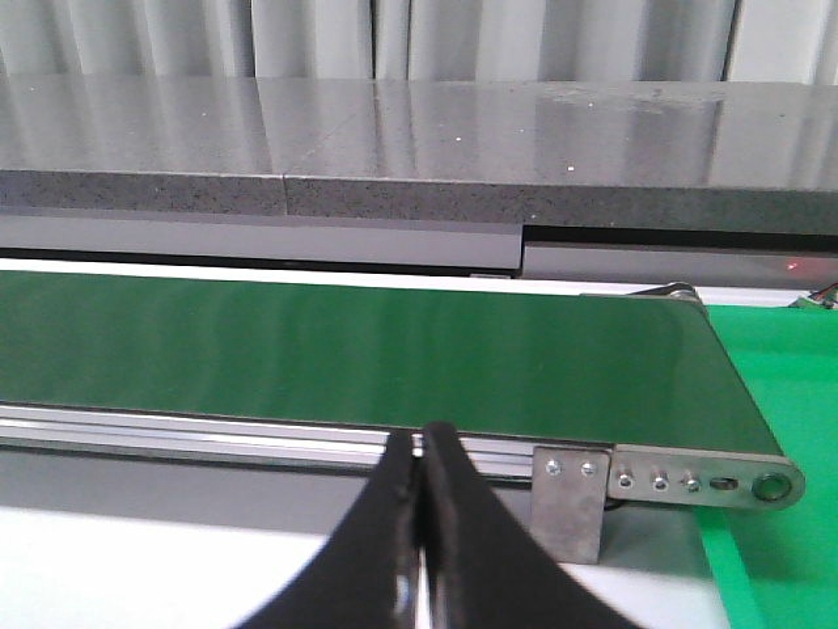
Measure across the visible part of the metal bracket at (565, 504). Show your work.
True size ≈ 3.2 cm
Opposite edges: (531, 502), (602, 507)
Size in pixels = √((602 - 531)² + (507 - 502)²) = 71 px
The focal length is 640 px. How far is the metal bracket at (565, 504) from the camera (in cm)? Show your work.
Distance = focal length × true size / size in pixels = 640 × 3.2 / 71 = 28.8 cm
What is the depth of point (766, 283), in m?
0.595
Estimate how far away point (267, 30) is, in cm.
115.8
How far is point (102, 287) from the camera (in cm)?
44.6
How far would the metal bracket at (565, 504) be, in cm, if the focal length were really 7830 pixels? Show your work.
Distance = focal length × true size / size in pixels = 7830 × 3.2 / 71 = 352.9 cm
